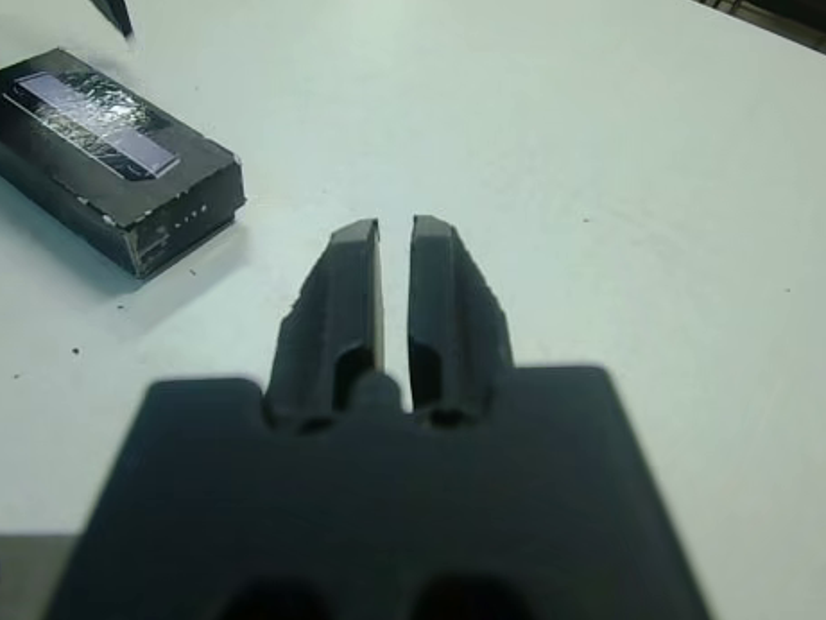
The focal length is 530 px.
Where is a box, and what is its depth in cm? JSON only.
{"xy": [146, 187], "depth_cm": 19.5}
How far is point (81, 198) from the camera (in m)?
0.187
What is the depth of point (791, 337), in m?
0.237
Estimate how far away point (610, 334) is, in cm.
22.1
